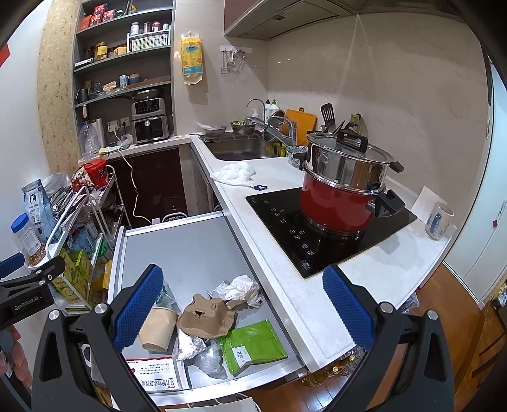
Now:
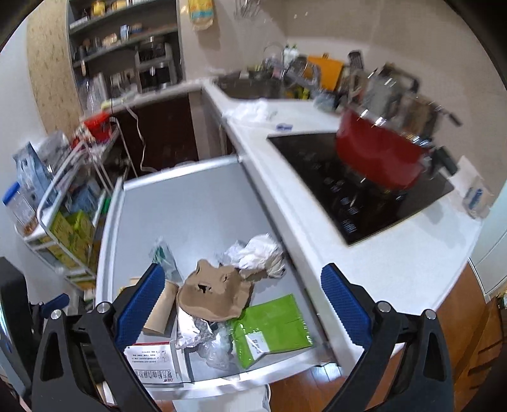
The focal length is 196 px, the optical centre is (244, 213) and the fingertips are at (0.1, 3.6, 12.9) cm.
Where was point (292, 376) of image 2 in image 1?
[275, 386]
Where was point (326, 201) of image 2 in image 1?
[288, 248]
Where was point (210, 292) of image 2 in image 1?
[204, 316]
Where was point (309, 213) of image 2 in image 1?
[275, 257]
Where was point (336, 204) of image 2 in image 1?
[295, 249]
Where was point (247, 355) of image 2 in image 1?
[235, 364]
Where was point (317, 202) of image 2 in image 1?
[281, 248]
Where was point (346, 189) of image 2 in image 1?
[306, 236]
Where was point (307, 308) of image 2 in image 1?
[281, 329]
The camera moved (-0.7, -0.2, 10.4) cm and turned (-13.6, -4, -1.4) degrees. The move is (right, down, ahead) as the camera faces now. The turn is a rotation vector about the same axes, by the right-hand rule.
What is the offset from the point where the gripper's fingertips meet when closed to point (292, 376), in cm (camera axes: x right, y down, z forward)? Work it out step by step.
Match in image 1: (275, 386)
Lens distortion: too large to triangulate
Depth ≈ 20.6 cm
Right of the camera ≈ 7.2 cm
Down from the camera ≈ 24.1 cm
Offset = (right, down, depth) - fingertips = (7.2, 24.1, 20.6) - (0.1, 3.6, 12.9) = (7.1, 20.5, 7.7) cm
Between the fingers? no
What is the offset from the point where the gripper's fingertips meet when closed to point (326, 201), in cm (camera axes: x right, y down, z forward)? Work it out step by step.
Match in image 1: (288, 248)
Lens distortion: too large to triangulate
Depth ≈ 27.0 cm
Right of the camera ≈ 12.1 cm
Down from the camera ≈ -1.7 cm
Offset = (right, down, depth) - fingertips = (12.1, -1.7, 27.0) - (0.1, 3.6, 12.9) = (12.0, -5.3, 14.1) cm
Between the fingers? no
